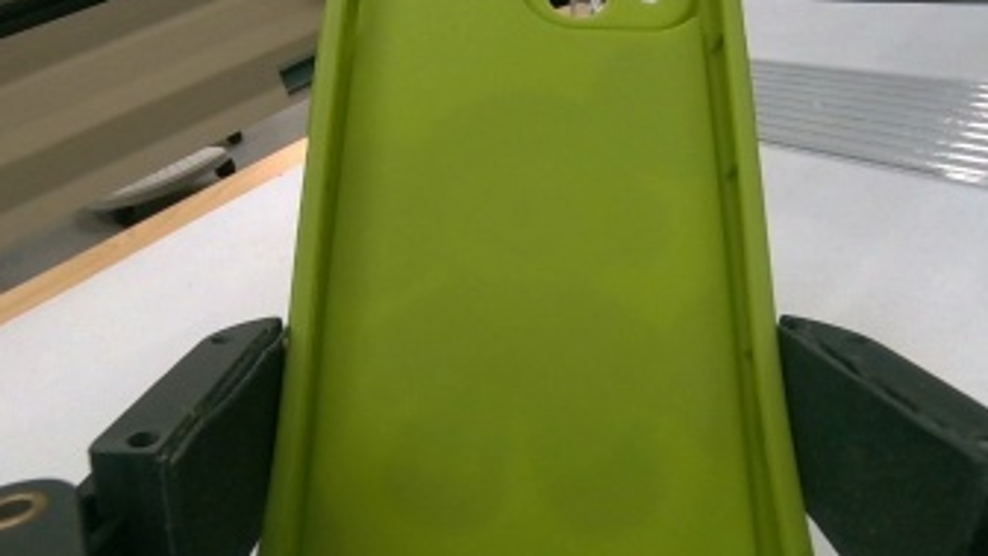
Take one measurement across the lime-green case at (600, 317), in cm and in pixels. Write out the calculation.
Actual size ≈ 6.7 cm
Edges: (292, 317), (771, 317)
Size in the image = 771 − 292 = 479 px
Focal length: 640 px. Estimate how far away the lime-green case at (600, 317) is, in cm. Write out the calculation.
Distance from the camera = focal length × actual size ÷ size in the image = 640 × 6.7 ÷ 479 = 9.0 cm
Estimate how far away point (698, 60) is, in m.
0.11
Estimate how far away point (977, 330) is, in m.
0.20
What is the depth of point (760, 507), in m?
0.09
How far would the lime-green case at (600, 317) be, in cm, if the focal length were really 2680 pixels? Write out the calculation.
Distance from the camera = focal length × actual size ÷ size in the image = 2680 × 6.7 ÷ 479 = 37.5 cm
